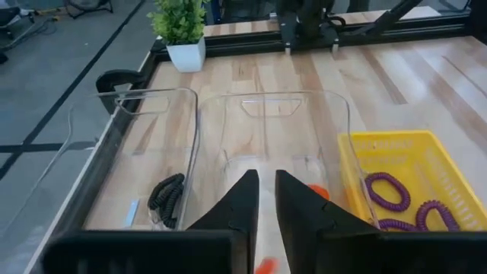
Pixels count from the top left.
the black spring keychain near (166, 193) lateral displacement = 11.3cm to the left
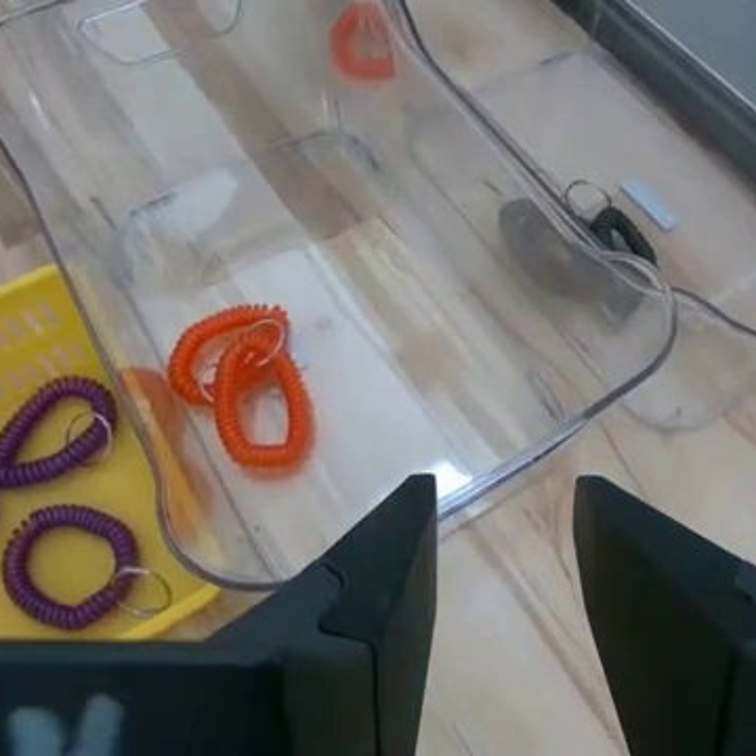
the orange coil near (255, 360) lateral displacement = 9.6cm to the left
